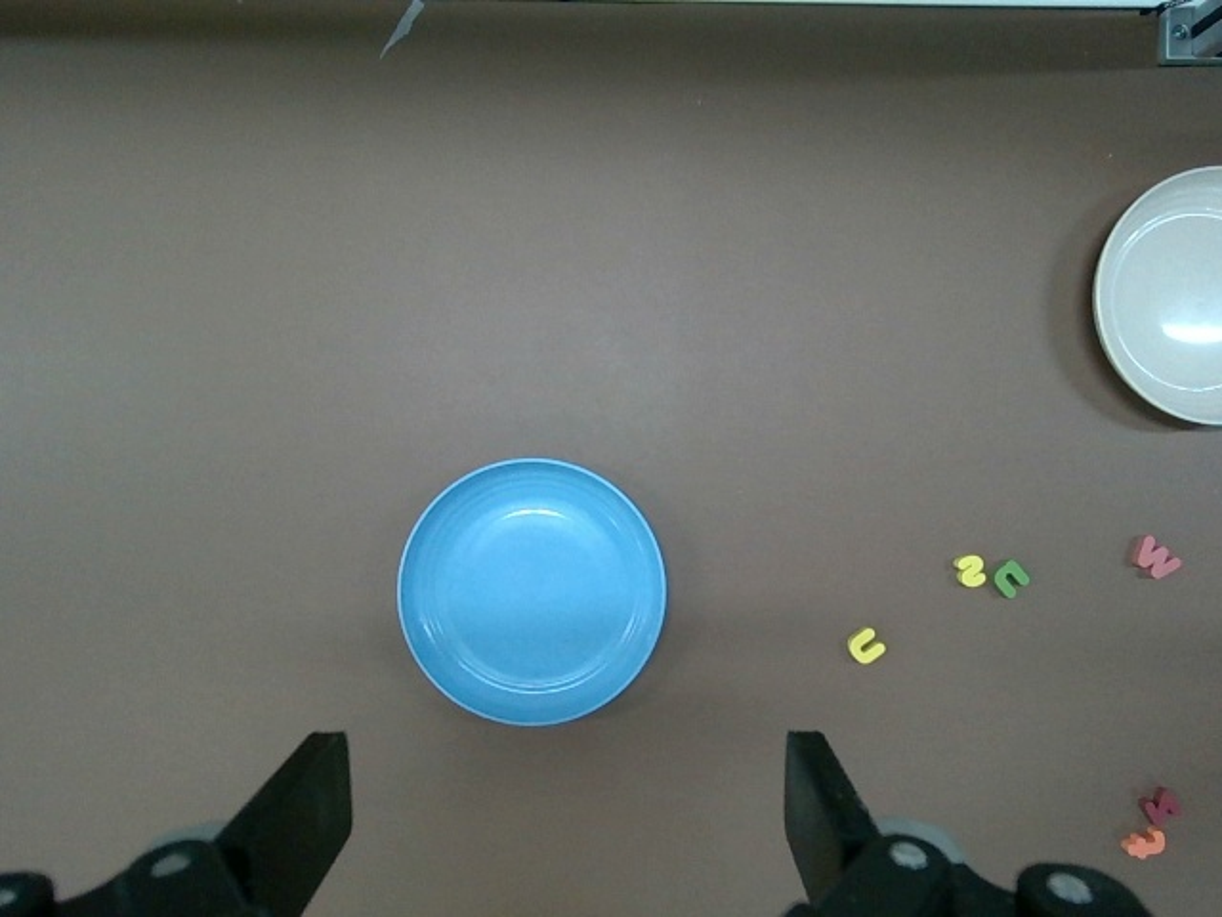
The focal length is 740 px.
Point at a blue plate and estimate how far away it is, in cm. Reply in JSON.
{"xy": [531, 577], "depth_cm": 56.2}
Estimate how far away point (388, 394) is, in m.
0.564
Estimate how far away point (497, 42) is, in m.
0.564
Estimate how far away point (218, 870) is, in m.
0.102
